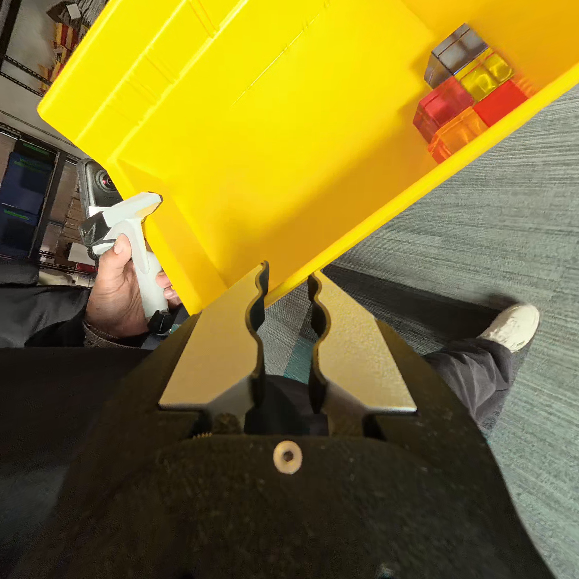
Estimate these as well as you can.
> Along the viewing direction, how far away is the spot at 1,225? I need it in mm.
About 2372 millimetres.
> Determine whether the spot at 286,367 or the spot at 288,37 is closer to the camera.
The spot at 288,37.
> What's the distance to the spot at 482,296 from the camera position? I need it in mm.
About 905 millimetres.
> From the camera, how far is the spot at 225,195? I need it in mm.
About 238 millimetres.
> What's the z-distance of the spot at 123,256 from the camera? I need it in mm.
About 221 millimetres.
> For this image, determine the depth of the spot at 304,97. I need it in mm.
About 213 millimetres.
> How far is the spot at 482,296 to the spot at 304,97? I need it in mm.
About 1008 millimetres.
